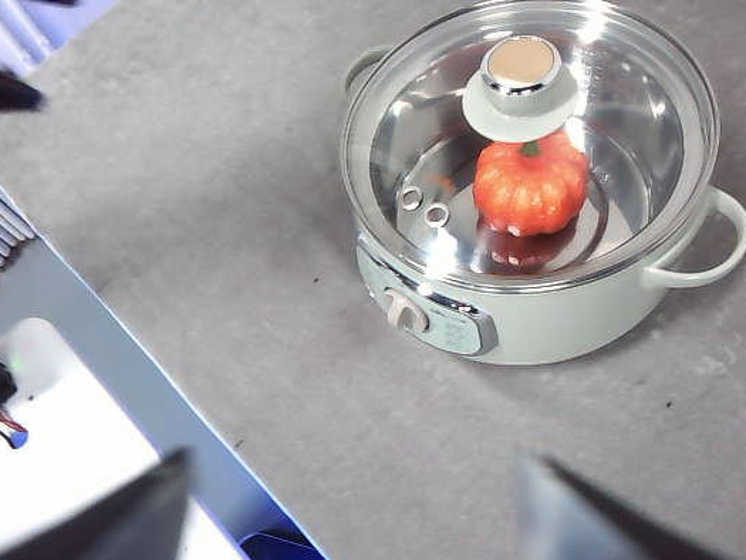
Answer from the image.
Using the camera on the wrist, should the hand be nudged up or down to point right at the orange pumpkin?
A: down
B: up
B
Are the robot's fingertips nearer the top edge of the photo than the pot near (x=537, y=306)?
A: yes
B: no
B
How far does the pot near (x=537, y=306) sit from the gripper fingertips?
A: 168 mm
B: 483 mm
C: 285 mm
C
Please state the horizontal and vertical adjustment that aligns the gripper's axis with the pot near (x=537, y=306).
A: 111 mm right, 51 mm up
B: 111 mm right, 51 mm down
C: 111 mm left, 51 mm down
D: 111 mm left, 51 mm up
B
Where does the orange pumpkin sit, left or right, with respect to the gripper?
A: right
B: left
A
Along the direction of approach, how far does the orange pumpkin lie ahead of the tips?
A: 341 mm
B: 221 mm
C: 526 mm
A
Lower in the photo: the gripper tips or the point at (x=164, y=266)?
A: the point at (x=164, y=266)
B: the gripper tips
B
